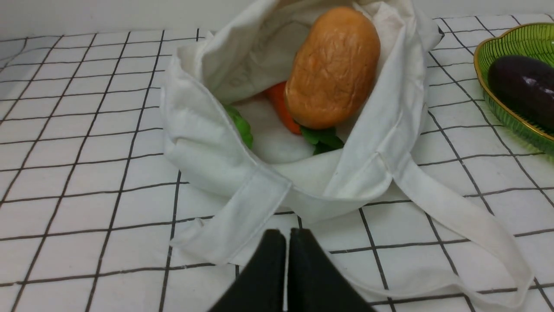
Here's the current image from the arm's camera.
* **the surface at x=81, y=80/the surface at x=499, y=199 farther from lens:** The surface at x=81, y=80
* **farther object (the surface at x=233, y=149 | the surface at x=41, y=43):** The surface at x=41, y=43
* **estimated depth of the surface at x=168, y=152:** 28.2 centimeters
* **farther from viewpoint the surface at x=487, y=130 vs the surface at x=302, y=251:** The surface at x=487, y=130
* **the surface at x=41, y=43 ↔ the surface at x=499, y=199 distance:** 56.4 centimeters
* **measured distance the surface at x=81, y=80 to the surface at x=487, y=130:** 43.2 centimeters
